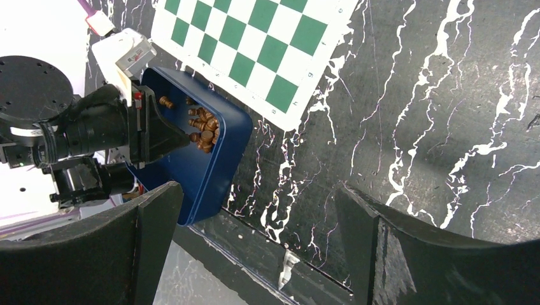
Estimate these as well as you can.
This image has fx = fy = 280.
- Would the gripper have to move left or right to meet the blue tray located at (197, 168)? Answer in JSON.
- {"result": "left"}
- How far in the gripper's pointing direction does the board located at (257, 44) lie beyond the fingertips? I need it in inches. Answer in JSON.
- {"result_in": 10}
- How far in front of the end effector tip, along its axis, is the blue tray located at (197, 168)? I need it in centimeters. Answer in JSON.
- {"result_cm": 19}
